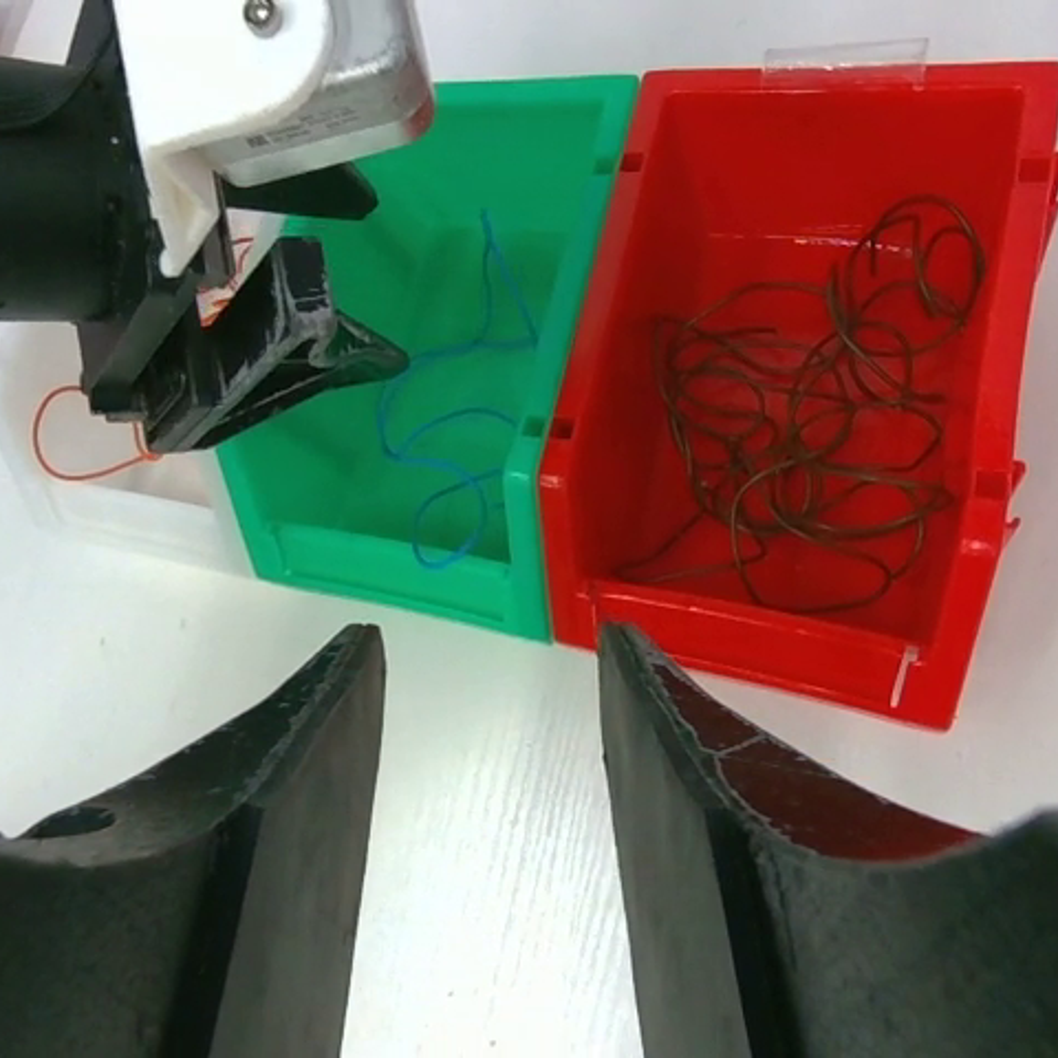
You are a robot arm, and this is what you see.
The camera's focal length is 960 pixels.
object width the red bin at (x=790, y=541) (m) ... 0.119
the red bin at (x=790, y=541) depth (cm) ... 31.6
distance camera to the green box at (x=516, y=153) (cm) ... 34.2
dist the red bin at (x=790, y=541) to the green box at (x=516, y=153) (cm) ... 16.8
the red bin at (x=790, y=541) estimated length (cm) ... 17.9
